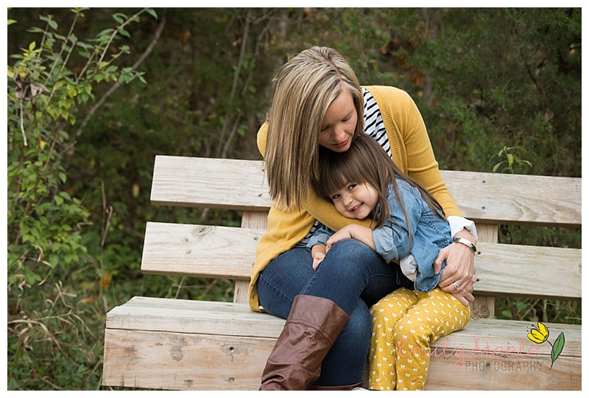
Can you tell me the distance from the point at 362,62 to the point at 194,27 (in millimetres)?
1686

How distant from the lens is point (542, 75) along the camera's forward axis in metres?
2.94

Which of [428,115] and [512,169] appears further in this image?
[428,115]

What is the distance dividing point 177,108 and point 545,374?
10.9 ft

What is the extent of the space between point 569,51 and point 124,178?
9.46 feet

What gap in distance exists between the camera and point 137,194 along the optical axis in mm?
4492

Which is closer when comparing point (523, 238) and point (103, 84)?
point (523, 238)

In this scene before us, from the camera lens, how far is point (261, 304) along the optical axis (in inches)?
84.4

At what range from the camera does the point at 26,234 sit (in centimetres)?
285

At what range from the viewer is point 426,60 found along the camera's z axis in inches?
119

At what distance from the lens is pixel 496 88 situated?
280 centimetres

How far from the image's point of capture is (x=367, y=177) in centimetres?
200

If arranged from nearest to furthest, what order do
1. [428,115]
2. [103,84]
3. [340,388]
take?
[340,388]
[428,115]
[103,84]

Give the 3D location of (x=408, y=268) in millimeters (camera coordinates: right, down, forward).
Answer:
(342, 208, 1949)

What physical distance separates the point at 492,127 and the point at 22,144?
210 centimetres

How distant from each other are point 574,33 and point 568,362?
4.90 feet

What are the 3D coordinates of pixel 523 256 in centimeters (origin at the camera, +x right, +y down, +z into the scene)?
(84, 21, 239)

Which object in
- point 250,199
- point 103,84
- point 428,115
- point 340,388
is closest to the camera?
point 340,388

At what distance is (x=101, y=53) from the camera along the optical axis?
307 centimetres

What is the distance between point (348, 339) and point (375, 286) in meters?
0.25

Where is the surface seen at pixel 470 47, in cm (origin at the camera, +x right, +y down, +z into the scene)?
(80, -69, 299)

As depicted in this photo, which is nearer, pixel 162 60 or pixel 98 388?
pixel 98 388

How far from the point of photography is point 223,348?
189cm
